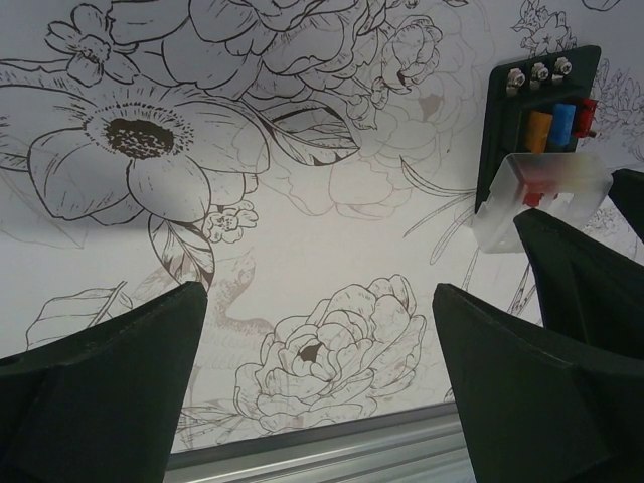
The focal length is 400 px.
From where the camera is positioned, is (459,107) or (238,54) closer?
(238,54)

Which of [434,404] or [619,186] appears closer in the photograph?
[619,186]

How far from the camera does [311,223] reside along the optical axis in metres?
0.195

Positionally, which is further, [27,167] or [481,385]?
[27,167]

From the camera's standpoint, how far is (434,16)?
16.8 centimetres

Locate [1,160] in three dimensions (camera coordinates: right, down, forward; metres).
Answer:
(-0.109, -0.028, 0.132)

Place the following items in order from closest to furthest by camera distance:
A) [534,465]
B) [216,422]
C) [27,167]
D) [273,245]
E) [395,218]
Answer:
[534,465] → [27,167] → [273,245] → [395,218] → [216,422]

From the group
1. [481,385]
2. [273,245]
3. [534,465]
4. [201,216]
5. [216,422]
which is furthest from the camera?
[216,422]

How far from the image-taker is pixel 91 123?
0.138m

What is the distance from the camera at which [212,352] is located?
21.0 cm

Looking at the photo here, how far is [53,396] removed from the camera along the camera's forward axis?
66 millimetres

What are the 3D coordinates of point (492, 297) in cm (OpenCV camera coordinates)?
(12.6, 4.0, 29.1)

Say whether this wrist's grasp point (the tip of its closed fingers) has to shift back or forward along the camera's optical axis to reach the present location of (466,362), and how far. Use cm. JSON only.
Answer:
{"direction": "back", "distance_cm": 3.2}

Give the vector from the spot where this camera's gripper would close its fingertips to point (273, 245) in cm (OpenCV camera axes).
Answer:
(-1.8, -1.7, 4.2)

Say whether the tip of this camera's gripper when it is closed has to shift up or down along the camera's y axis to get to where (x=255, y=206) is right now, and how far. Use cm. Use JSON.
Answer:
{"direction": "up", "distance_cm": 3.4}

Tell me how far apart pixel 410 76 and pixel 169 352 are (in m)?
0.150

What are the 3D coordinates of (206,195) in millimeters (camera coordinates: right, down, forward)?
(-49, -20, 167)

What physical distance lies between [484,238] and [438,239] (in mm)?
28

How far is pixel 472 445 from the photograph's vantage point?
0.113 meters

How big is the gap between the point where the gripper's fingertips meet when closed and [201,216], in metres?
0.059

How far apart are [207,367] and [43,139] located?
5.31 inches

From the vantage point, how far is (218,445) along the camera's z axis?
25.2 cm

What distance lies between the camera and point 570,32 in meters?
0.201

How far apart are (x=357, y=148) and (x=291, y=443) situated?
221 millimetres

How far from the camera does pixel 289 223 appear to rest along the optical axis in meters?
0.190

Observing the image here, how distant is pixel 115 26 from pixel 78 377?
112 mm

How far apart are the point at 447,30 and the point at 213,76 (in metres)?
0.105
